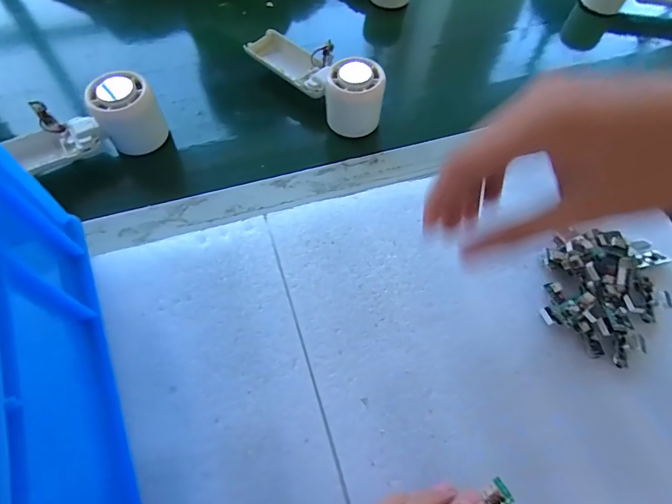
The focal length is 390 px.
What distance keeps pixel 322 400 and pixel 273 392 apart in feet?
0.102

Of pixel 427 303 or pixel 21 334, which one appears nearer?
pixel 21 334

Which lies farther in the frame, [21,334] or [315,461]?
[315,461]

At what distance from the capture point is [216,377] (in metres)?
0.246

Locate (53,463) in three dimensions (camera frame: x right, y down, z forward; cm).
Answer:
(-11.2, 8.4, 15.2)

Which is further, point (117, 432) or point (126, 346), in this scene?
point (126, 346)

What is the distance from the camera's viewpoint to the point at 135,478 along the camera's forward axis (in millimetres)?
215

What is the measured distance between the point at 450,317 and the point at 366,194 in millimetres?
118

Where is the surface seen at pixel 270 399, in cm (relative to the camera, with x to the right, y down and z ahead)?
(-4.1, 9.2, 24.1)

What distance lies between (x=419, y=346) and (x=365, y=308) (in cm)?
4.4

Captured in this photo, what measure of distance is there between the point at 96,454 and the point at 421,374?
18.8cm

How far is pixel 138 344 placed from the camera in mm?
254

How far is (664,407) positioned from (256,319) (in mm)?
276

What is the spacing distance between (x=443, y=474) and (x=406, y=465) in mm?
22

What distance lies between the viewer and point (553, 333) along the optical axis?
0.895 ft

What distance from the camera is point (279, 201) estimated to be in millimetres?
351

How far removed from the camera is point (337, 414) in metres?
0.241

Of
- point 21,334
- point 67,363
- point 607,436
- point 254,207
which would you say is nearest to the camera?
point 21,334

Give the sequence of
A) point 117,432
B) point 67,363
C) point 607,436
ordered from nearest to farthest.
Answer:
point 67,363 < point 117,432 < point 607,436

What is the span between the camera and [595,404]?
0.258 m

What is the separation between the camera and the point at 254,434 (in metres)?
0.232

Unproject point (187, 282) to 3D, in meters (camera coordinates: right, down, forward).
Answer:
(-0.106, 0.022, 0.275)

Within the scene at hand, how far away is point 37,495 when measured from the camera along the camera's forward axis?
13.4 cm
